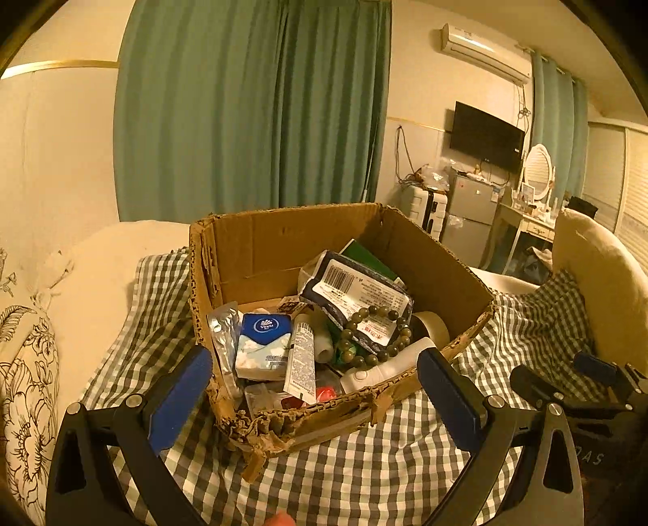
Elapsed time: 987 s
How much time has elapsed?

987 s

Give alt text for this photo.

An open box of assorted small items on a checked cloth, with green curtains behind.

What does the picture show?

A worn cardboard box full of small packets, tubes and a beaded bracelet sits on a checked cloth in a bedroom, with black gripper jaws in front.

Figure out whether the spot at (339, 270) or the spot at (266, 162) is nearer the camera. Reply in plain English.

Between the spot at (266, 162) and the spot at (339, 270), the lens is nearest to the spot at (339, 270).

what depth is the blue tissue pack at (265, 343) at
Roughly is fine. Reply in plain English.

The estimated depth of the blue tissue pack at (265, 343) from the camera is 227mm.

Camera distance of the dark barcoded packet at (356, 291)? Roughly is fine. Reply in plain English.

Seen from the camera, the dark barcoded packet at (356, 291) lies at a depth of 275mm.

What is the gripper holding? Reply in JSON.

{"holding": null}

